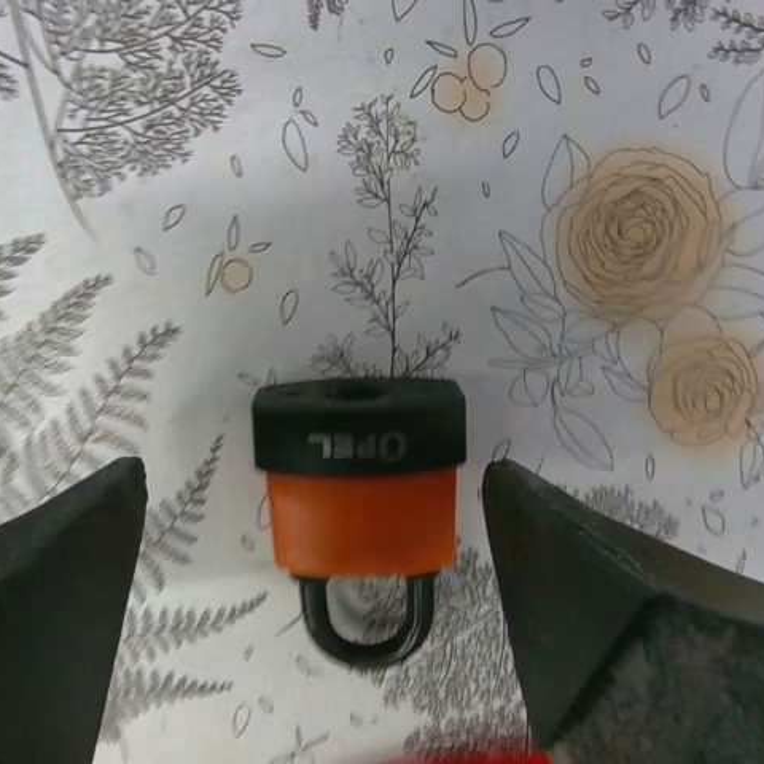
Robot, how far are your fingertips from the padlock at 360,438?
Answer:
approx. 0.6 in
